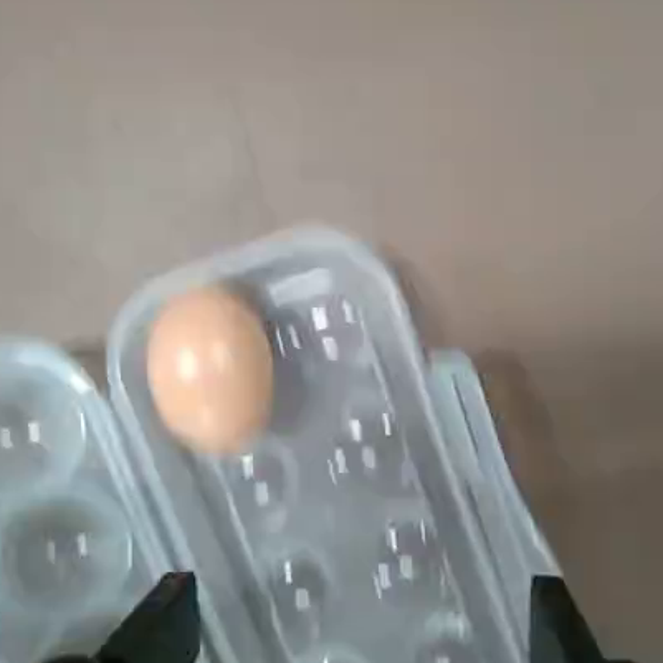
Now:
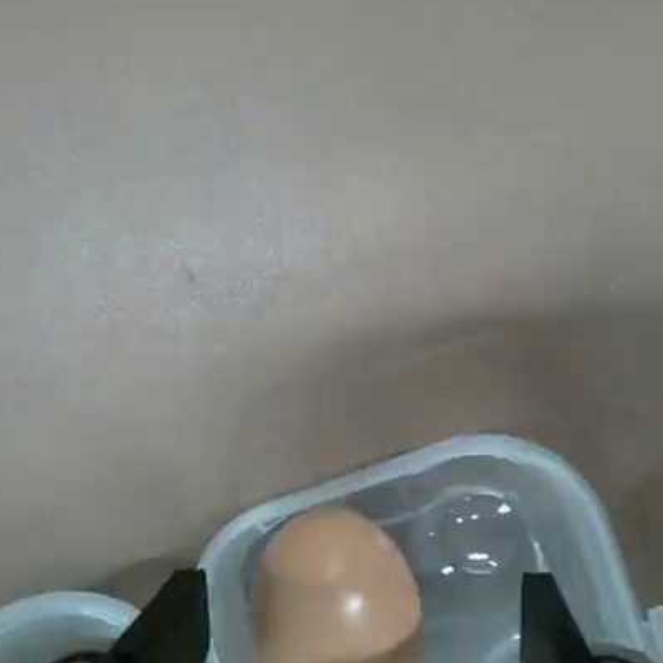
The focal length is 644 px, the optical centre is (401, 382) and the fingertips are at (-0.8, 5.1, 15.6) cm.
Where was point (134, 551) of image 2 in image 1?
[67, 329]
